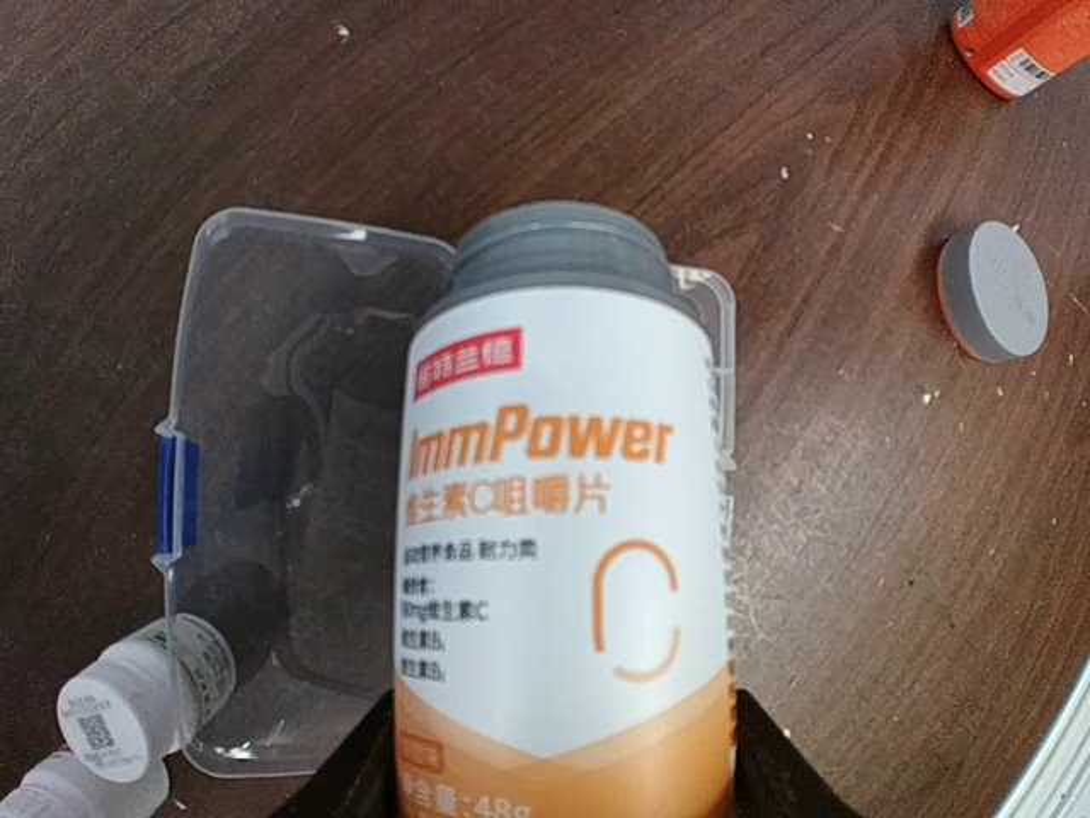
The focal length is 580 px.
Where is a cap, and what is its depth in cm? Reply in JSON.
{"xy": [993, 297], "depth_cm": 15.9}
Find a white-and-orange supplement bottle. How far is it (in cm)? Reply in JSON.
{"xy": [566, 668], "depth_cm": 6.1}
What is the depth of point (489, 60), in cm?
15.4
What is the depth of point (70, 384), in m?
0.129
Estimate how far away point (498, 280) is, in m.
0.078
